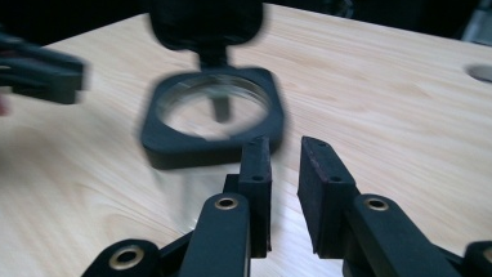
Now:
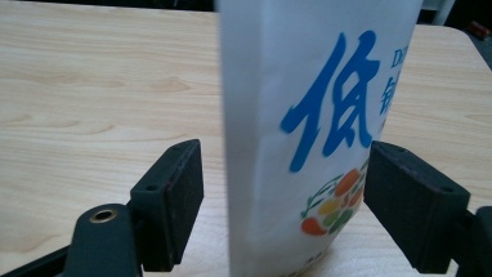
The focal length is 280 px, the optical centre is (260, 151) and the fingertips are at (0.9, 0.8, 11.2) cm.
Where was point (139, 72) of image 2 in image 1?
[378, 73]
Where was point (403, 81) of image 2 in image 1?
out of view
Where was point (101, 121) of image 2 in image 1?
[352, 102]
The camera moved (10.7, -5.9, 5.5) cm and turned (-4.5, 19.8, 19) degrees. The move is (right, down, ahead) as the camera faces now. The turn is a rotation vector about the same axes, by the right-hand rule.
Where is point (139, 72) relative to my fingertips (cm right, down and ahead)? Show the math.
Match in image 1: (378, 73)
Lens distortion: small
Without the rotation = (378, 73) rotated by (4.5, -19.8, -19) degrees = (245, 37)
Parallax in x = 245 − 139 = 106 px
Pixels from centre = 245 − 260 = -15 px
Depth = (focal length × move right − pixels from centre × move ahead) / parallax = (280 × 10.7 − (-15) × 5.5) / 106 = (2996 − (-82.5)) / 106 = 3078.5 / 106 = 29.0 cm
Right of the camera = (x − centre x) × depth / focal length = (139 − 260) × 29.0 / 280 = -12.5 cm
Down from the camera = (y − centre y) × depth / focal length = (72 − 151) × 29.0 / 280 = -8.2 cm
Offset = (right, down, depth) − fingertips = (-12.5, -8.2, 29.0) − (0.9, 0.8, 11.2) = (-13.4, -9.0, 17.8) cm
Would the fingertips close on that exact spot? no
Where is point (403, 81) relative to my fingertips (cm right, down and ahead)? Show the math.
Match in image 1: out of view, so can't triangulate
Depth ≈ 26.9 cm
Right of the camera ≈ 13.9 cm
Down from the camera ≈ -6.8 cm
Offset = (right, down, depth) − fingertips = (13.9, -6.8, 26.9) − (0.9, 0.8, 11.2) = (13.0, -7.6, 15.7) cm
Would the fingertips close on that exact spot? no
